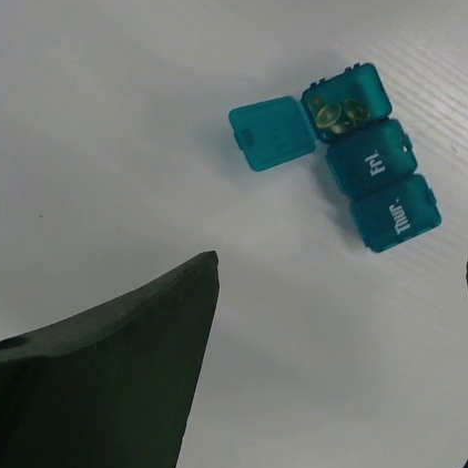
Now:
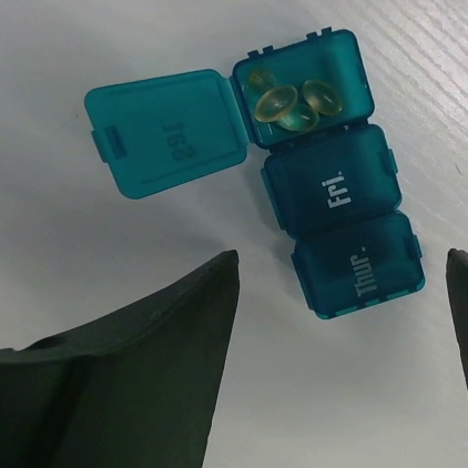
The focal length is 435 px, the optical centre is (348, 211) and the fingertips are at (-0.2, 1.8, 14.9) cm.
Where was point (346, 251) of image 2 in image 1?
[386, 203]
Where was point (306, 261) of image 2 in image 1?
[360, 212]
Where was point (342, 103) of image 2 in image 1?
[369, 111]
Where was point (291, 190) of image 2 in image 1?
[345, 166]
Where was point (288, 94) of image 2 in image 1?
[335, 109]
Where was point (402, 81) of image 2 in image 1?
[406, 93]
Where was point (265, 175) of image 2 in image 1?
[328, 159]
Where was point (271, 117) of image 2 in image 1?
[326, 123]
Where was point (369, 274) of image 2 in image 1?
[403, 217]
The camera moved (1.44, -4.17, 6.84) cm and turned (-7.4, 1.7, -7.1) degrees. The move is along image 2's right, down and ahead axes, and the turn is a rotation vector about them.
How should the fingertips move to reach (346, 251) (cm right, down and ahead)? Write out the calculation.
Same point in image 1: (386, 203)
Lens distortion: small
With the camera's turn undone = (386, 203) rotated by (7.4, -1.7, 7.1) degrees = (378, 151)
Disparity in y = 151 - 251 = -100 px
Pixels from centre = 151 - 211 = -60 px
Depth = (focal length * move down - pixels from centre * move ahead) / disparity = (435 * (-4.17) - (-60) * 6.84) / (-100) = (-1813.95 - (-410.4)) / (-100) = -1403.55 / (-100) = 14.0 cm
Right of the camera = (x - centre x) * depth / focal length = (346 - 348) * 14.0 / 435 = -0.1 cm
Down from the camera = (y - centre y) * depth / focal length = (251 - 211) * 14.0 / 435 = 1.3 cm
From the fingertips = (right, down, depth) - fingertips = (-0.1, 1.3, 14.0) - (-0.2, 1.8, 14.9) = (0.1, -0.5, -0.9) cm
If I closed now, would that point be between the fingertips? maybe
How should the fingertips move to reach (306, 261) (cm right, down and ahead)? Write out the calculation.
Same point in image 1: (360, 212)
Lens distortion: small
With the camera's turn undone = (360, 212) rotated by (7.4, -1.7, 7.1) degrees = (350, 156)
Disparity in y = 156 - 261 = -105 px
Pixels from centre = 156 - 211 = -55 px
Depth = (focal length * move down - pixels from centre * move ahead) / disparity = (435 * (-4.17) - (-55) * 6.84) / (-105) = (-1813.95 - (-376.2)) / (-105) = -1437.75 / (-105) = 13.7 cm
Right of the camera = (x - centre x) * depth / focal length = (306 - 348) * 13.7 / 435 = -1.3 cm
Down from the camera = (y - centre y) * depth / focal length = (261 - 211) * 13.7 / 435 = 1.6 cm
From the fingertips = (right, down, depth) - fingertips = (-1.3, 1.6, 13.7) - (-0.2, 1.8, 14.9) = (-1.1, -0.2, -1.2) cm
If I closed now, would that point be between the fingertips? maybe
